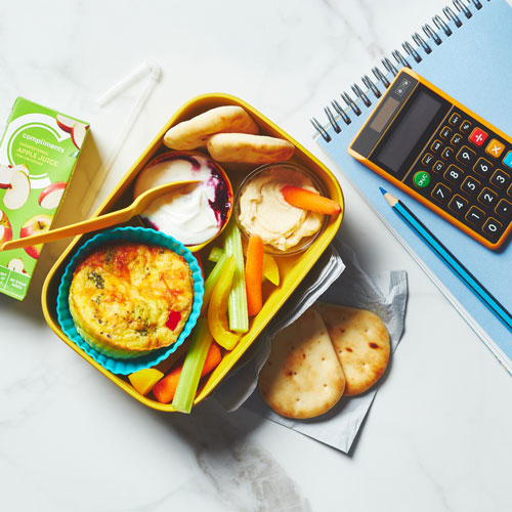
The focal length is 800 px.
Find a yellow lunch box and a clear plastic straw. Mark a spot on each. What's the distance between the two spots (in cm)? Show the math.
Yellow lunch box: at (284, 262), depth ~ 50.3 cm
Clear plastic straw: at (127, 127), depth ~ 51.7 cm
Offset across the image ~ 13.4 cm
Depth offset = 51.7 - 50.3 = 1.4 cm
Straight-line distance = sqrt(offset across the image**2 + depth offset**2) = sqrt(13.4**2 + 1.4**2) = 13.5 cm
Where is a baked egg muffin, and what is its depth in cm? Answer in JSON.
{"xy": [131, 298], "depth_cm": 46.3}
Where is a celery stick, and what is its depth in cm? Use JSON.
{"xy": [237, 282], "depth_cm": 48.8}
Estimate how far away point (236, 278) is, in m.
0.49
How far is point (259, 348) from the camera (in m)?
0.51
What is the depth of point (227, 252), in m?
0.49
